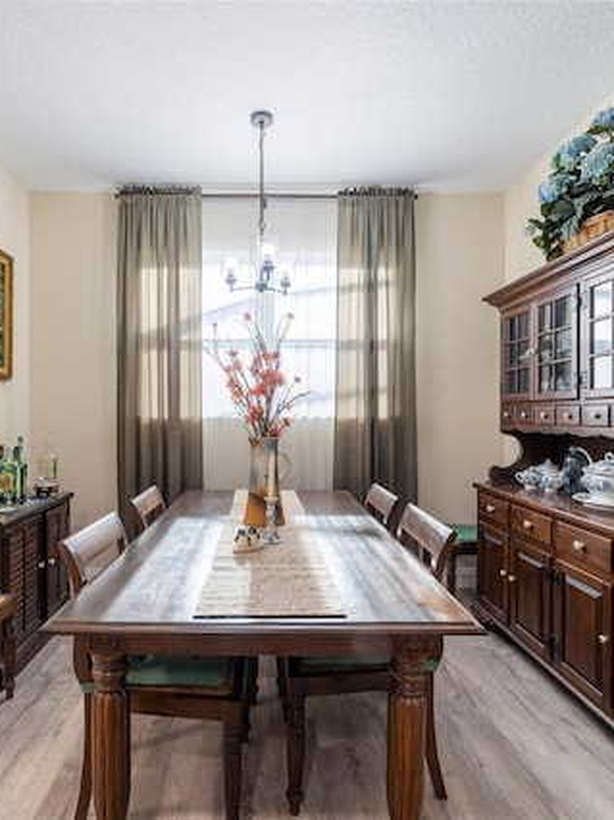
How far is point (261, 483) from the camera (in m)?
2.242
